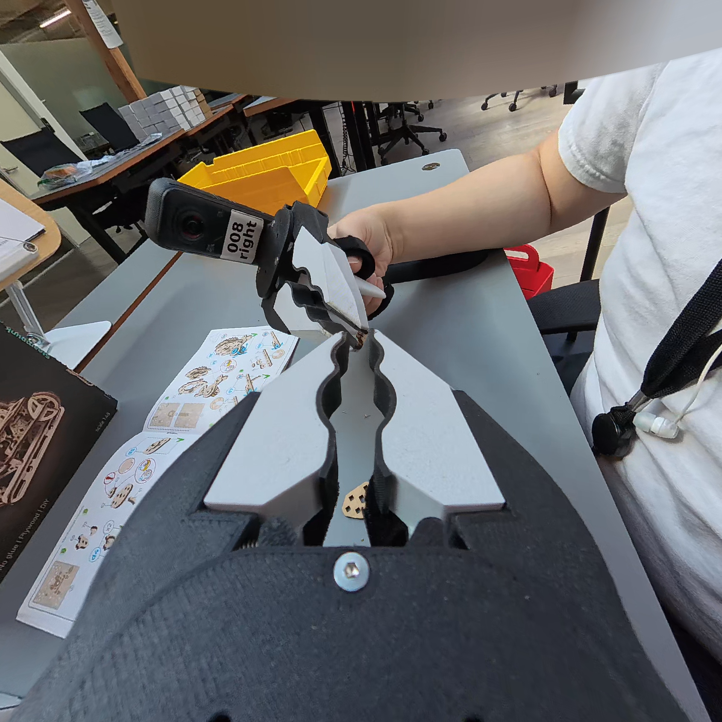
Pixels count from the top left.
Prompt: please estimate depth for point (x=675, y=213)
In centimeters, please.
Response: 17.0cm

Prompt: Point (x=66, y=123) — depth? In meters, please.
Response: 4.007m

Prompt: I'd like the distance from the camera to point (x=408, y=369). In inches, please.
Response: 4.1in

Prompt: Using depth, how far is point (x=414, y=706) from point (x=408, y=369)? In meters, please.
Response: 0.079m

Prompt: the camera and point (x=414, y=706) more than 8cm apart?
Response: No

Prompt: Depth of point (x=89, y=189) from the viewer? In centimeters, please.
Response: 191.4cm

